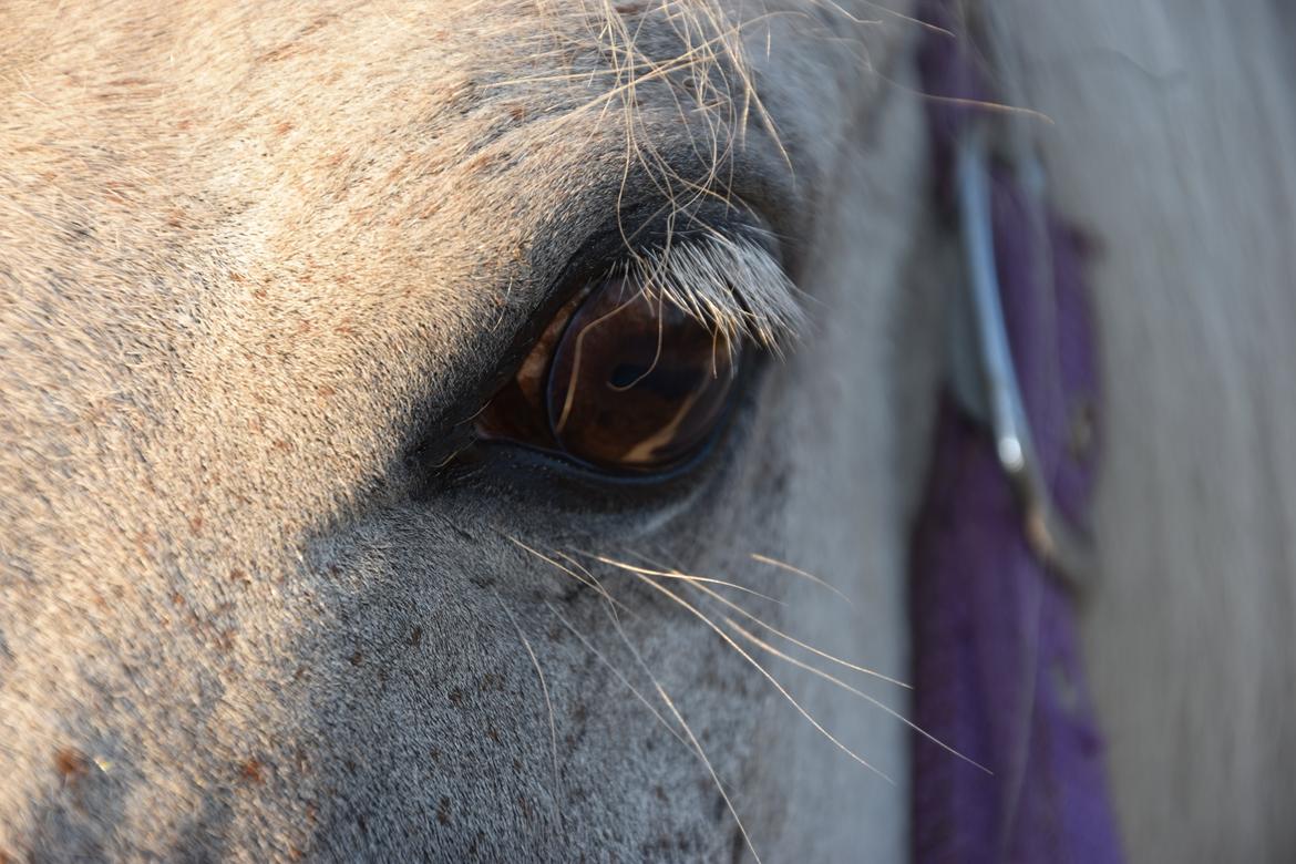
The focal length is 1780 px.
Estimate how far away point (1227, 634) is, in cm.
29.0
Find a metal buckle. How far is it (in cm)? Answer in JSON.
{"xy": [1001, 374], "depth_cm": 25.3}
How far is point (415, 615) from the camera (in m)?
0.195
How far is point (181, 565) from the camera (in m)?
0.184
